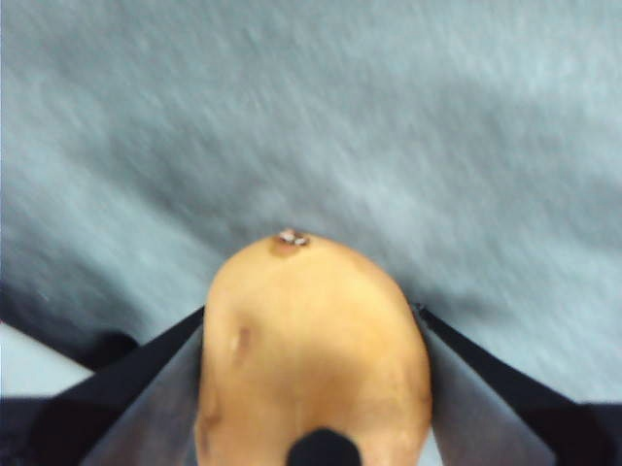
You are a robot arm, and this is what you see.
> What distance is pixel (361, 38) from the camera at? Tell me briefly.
The camera is 0.107 meters from pixel (361, 38).
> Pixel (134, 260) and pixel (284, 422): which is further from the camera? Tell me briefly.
I'd go with pixel (134, 260).
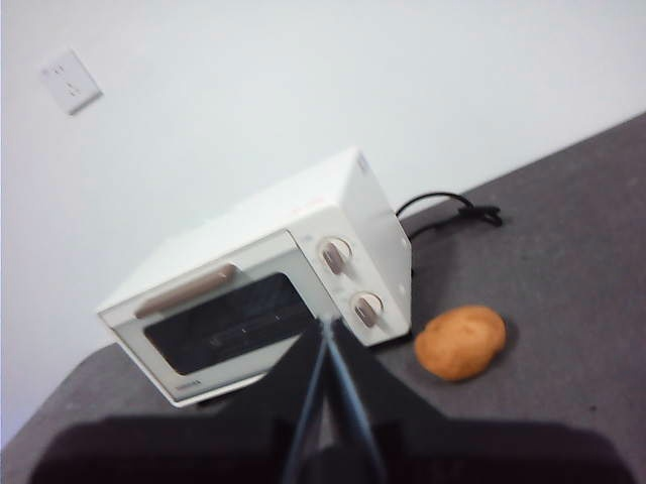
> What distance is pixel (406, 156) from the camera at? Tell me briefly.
The camera is 0.831 meters from pixel (406, 156).
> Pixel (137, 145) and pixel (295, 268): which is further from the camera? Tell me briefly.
I'd go with pixel (137, 145).
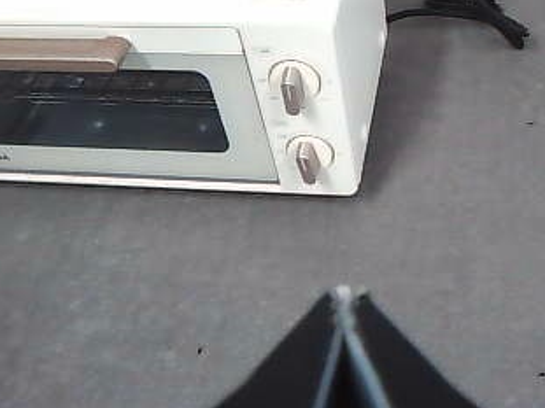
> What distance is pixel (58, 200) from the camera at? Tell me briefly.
The camera is 0.717 meters from pixel (58, 200).
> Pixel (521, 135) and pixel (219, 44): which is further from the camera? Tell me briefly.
I'd go with pixel (521, 135).
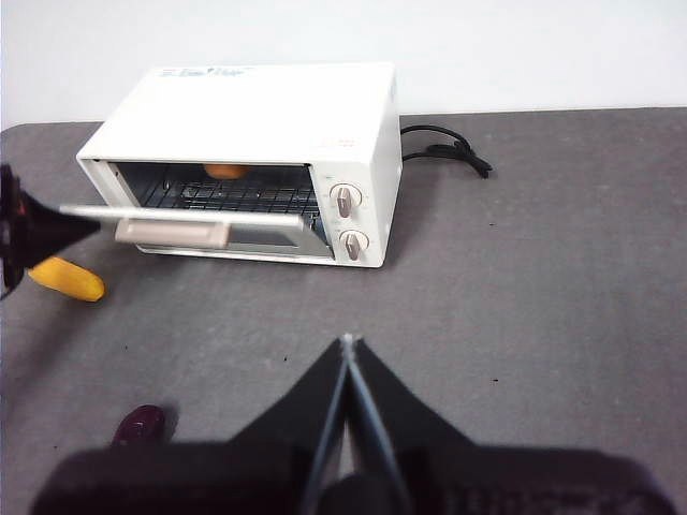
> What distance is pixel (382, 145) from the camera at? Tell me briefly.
The camera is 0.571 meters from pixel (382, 145).
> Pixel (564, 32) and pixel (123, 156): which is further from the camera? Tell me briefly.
I'd go with pixel (564, 32).
